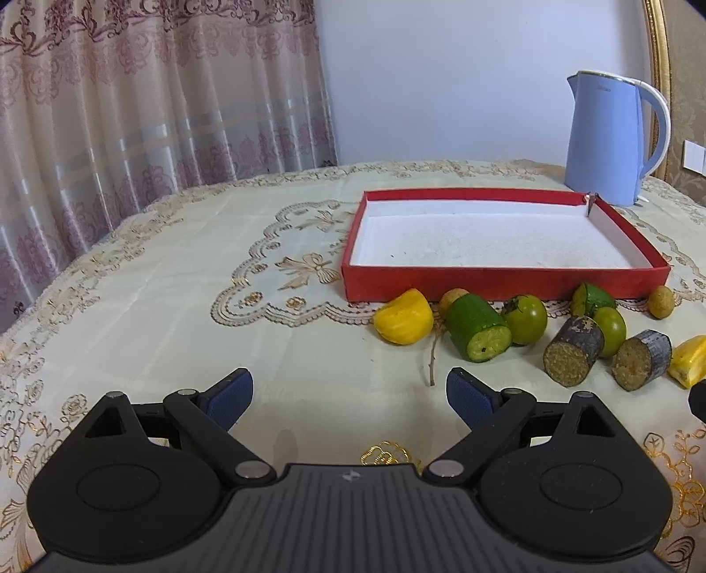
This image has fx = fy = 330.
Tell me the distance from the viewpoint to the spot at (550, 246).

I'd say 30.7 cm.

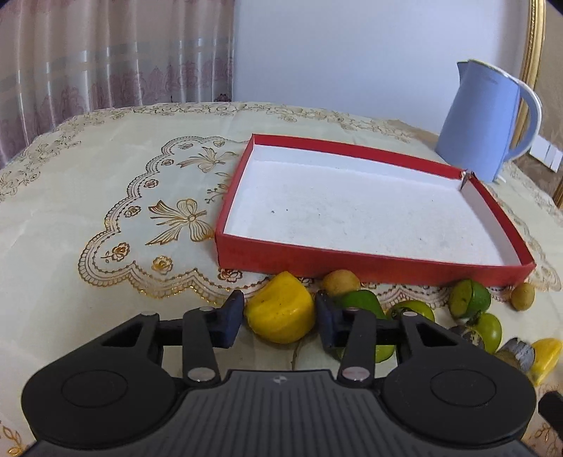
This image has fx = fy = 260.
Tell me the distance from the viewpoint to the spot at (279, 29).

I'd say 90.3 cm.

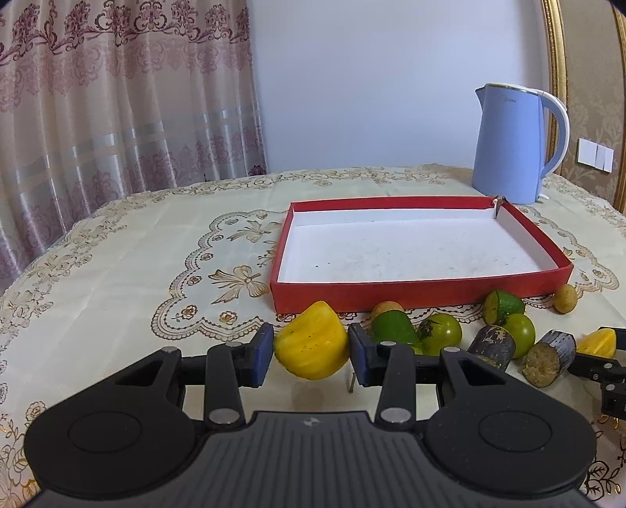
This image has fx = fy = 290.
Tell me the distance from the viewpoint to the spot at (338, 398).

I'd say 17.6 cm.

